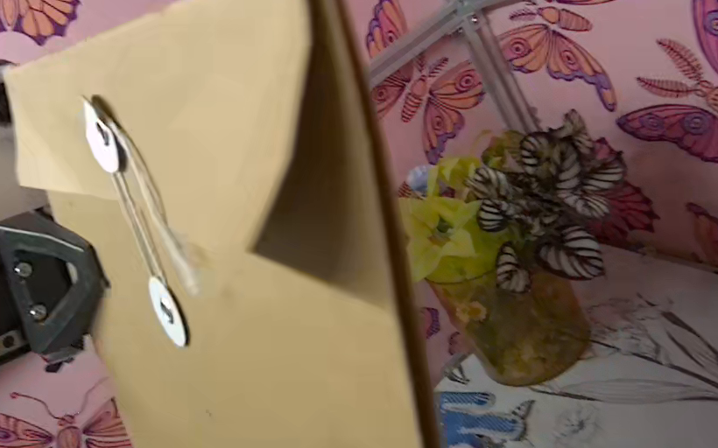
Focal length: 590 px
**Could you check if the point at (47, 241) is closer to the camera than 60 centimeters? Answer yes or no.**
Yes.

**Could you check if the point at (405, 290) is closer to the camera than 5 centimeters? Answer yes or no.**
No.

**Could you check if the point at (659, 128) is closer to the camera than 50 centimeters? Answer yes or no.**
No.

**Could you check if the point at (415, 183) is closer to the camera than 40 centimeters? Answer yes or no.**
No.

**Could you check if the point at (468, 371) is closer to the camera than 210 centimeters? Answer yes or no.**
Yes.

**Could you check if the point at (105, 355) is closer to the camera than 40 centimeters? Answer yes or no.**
Yes.

